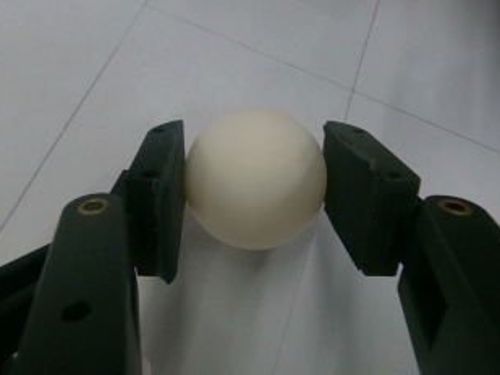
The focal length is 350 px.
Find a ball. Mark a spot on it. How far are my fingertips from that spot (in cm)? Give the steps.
Where the fingertips would meet: pixel (246, 165), depth: about 10.8 cm
Ball: pixel (256, 178), depth: about 7.7 cm
Forward = object depth - fingertip depth = 7.7 - 10.8 = -3.1 cm
Right of the fingertips: about 0.1 cm
Down from the fingertips: about 0.4 cm
Total distance = sqrt(forward^2 + right^2 + down^2) = sqrt((-3.1)^2 + 0.1^2 + 0.4^2) = 3.1 cm
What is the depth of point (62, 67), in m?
0.128
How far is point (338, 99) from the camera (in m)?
0.142
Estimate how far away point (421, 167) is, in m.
0.136
